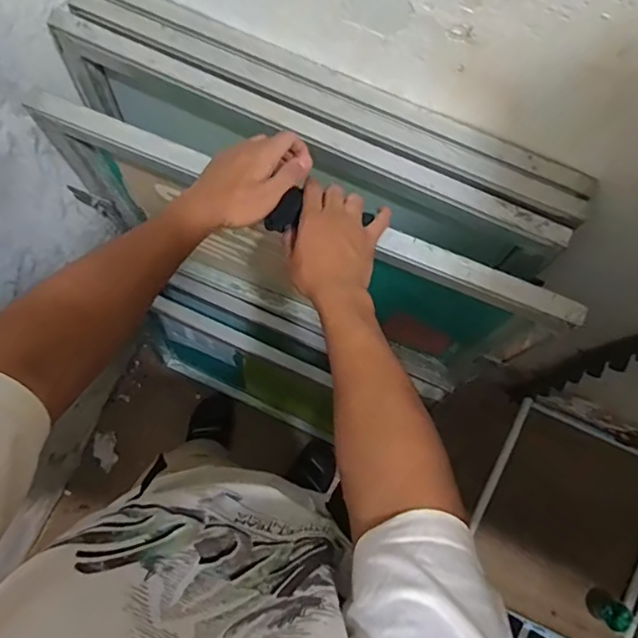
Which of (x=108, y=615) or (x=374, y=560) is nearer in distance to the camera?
(x=108, y=615)

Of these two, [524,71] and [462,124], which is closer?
[524,71]

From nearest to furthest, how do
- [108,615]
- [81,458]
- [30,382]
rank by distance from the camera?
[108,615] → [30,382] → [81,458]

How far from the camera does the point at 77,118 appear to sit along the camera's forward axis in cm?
62.1

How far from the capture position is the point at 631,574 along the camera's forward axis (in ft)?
4.41

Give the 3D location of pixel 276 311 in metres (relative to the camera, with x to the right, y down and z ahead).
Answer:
(-0.080, -0.015, 1.016)

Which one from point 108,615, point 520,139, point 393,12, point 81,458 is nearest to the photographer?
point 108,615

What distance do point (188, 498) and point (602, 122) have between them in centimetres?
54.0

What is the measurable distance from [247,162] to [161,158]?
154 mm

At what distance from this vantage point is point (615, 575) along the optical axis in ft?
4.44

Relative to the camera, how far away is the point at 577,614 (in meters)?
1.34

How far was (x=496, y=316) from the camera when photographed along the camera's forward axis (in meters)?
0.74

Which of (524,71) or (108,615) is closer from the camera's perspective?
(108,615)

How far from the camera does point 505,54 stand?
51.3cm

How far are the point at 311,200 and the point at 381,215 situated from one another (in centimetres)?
7.7

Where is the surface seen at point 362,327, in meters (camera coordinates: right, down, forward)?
(0.037, 0.008, 0.461)

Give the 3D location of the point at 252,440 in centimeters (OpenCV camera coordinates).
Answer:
(-17.6, 32.3, 141.8)

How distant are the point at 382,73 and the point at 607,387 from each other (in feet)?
3.50

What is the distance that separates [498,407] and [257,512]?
1098 millimetres

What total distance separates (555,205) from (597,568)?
1159mm

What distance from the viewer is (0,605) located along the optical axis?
0.26 metres

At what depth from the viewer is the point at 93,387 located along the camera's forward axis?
138.5 cm

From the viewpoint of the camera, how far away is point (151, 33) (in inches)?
25.50
